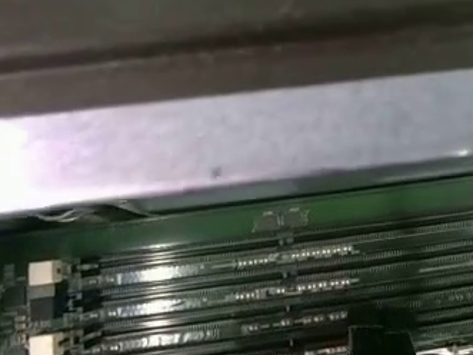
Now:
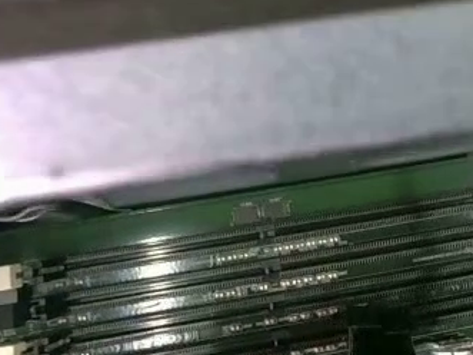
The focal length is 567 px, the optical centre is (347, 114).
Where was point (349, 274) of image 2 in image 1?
[361, 281]
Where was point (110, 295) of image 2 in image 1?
[139, 293]
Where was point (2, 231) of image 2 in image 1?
[43, 230]
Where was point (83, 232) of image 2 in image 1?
[116, 234]
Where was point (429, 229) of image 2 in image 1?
[436, 242]
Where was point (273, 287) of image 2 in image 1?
[290, 290]
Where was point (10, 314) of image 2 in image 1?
[50, 306]
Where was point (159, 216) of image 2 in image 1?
[186, 221]
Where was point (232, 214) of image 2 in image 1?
[254, 221]
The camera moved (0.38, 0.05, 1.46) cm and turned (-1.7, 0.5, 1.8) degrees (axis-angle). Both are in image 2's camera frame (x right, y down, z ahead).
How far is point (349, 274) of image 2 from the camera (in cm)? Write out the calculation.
In image 1: (361, 281)
Lens distortion: small
Without the rotation = (361, 281) rotated by (1.7, -0.5, -1.8) degrees = (361, 262)
Disparity in x = 361 − 349 = 12 px
Pixels from centre = 361 − 347 = 14 px
Depth = (focal length × move right − pixels from centre × move ahead) / disparity = (567 × 0.38 − 14 × 1.46) / 12 = (215.46 − 20.44) / 12 = 195.02 / 12 = 16.3 cm
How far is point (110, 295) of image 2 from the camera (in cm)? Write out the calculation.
In image 1: (139, 293)
Lens distortion: small
Without the rotation = (139, 293) rotated by (1.7, -0.5, -1.8) degrees = (141, 282)
Disparity in x = 141 − 110 = 31 px
Pixels from centre = 141 − 347 = -206 px
Depth = (focal length × move right − pixels from centre × move ahead) / disparity = (567 × 0.38 − (-206) × 1.46) / 31 = (215.46 − (-300.76)) / 31 = 516.22 / 31 = 16.7 cm
